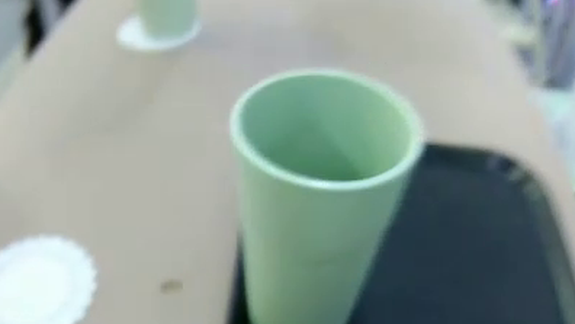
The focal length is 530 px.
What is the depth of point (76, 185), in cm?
44.3
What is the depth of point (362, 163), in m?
0.282
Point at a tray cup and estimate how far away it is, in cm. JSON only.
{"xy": [317, 208], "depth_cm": 21.8}
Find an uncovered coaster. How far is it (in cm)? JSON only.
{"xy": [32, 288], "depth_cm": 37.0}
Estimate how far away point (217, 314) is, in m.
0.355
